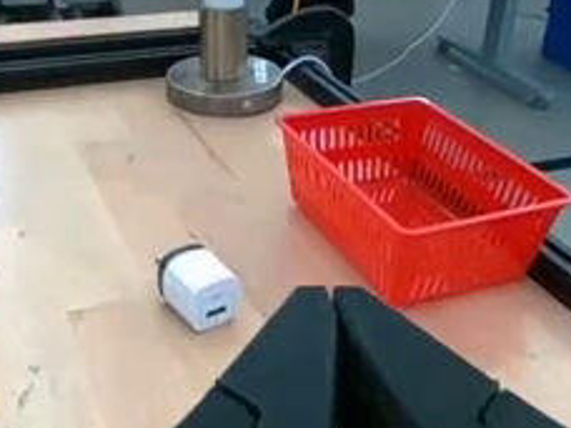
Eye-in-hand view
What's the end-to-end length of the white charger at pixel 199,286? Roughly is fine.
close to 5 cm

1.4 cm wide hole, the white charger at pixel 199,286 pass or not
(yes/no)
No

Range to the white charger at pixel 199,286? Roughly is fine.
Roughly 40 cm from the viewpoint.

